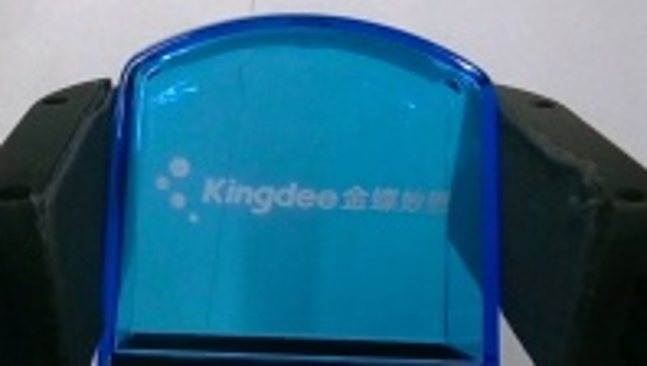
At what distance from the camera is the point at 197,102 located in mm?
88

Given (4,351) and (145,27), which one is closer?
(4,351)

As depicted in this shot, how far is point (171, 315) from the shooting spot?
0.082 meters

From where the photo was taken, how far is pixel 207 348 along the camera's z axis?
81 mm

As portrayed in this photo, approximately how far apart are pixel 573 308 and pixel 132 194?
0.052 m

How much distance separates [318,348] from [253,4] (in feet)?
0.392

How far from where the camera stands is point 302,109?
0.293 ft

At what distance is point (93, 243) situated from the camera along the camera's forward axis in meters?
0.081

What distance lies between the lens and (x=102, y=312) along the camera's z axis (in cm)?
8.3

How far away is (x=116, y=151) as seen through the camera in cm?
8.7

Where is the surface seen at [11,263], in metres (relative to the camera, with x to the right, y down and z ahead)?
(-0.032, 0.008, 0.070)

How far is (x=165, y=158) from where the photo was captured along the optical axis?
0.283ft

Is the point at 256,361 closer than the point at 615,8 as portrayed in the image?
Yes

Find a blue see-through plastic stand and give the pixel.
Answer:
(305, 240)

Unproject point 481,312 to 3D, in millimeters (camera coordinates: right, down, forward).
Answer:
(18, 15, 86)

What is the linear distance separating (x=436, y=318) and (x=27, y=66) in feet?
0.438
